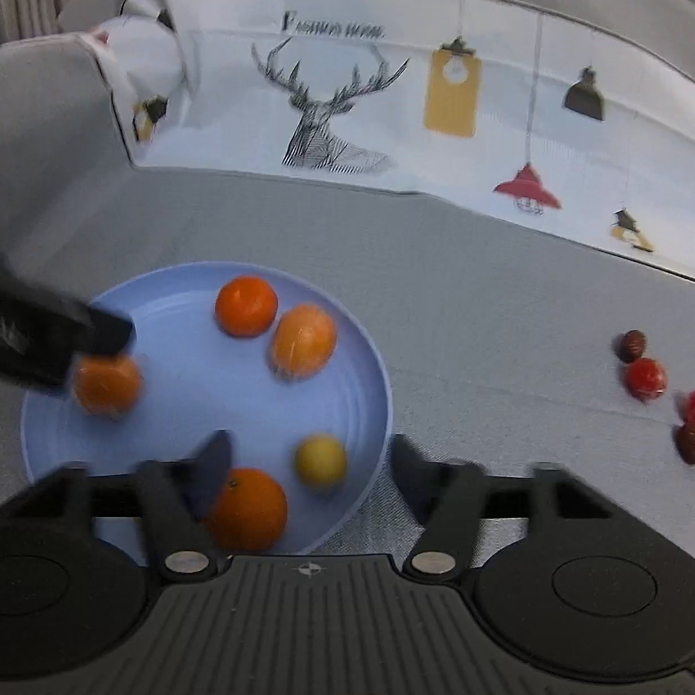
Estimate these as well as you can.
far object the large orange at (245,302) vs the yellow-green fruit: the large orange
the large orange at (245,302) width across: 3.9 centimetres
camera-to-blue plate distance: 23.7 centimetres
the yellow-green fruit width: 2.4 centimetres
